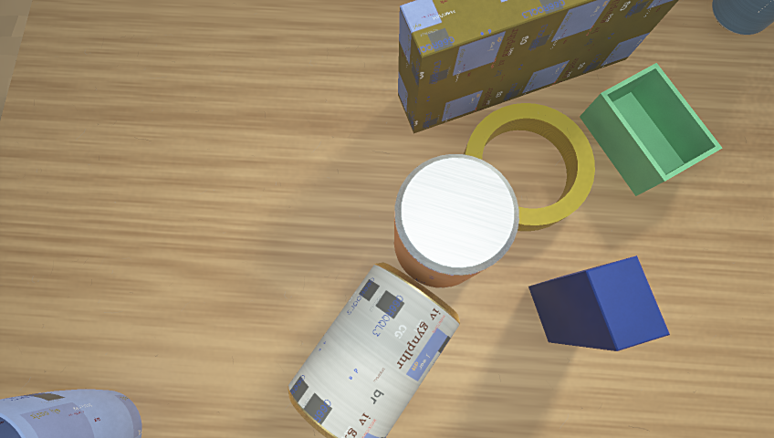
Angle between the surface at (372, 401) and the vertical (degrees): 66
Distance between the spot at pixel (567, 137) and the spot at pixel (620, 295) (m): 0.159
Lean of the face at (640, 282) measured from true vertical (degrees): 90
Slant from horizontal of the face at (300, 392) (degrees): 44
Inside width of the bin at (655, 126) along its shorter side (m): 0.046
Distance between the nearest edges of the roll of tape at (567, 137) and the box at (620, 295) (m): 0.041
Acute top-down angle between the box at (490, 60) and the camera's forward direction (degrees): 73
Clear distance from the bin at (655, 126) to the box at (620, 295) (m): 0.092
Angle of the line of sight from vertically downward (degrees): 13
